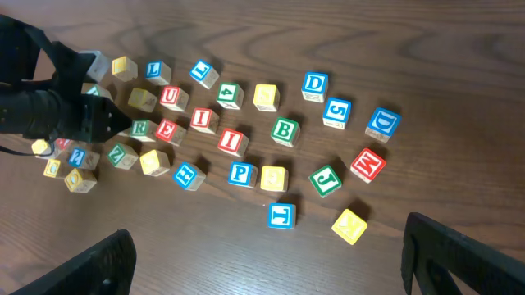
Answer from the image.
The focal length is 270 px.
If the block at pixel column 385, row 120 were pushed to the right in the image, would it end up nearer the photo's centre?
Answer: no
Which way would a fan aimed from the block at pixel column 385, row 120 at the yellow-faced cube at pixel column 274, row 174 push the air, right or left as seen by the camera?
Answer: left
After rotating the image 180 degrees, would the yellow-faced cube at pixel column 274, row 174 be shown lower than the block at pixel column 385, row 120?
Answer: no
